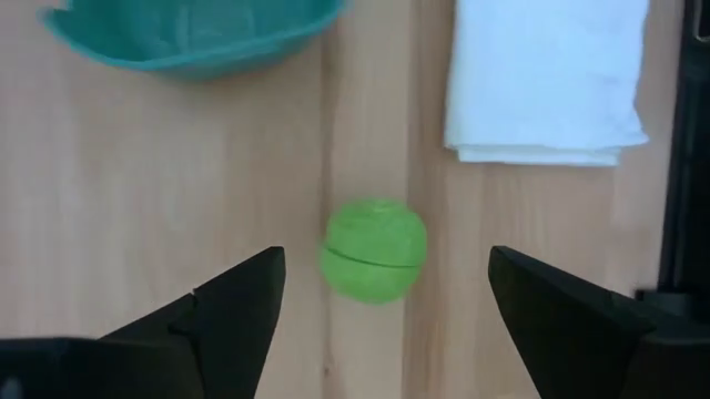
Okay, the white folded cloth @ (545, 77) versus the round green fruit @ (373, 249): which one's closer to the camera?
round green fruit
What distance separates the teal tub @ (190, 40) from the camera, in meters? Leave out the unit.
0.164
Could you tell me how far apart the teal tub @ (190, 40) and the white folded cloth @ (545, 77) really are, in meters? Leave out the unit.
0.179
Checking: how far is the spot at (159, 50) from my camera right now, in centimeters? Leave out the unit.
16.1
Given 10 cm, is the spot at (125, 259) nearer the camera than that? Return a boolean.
false
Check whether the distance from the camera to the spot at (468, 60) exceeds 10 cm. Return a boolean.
true
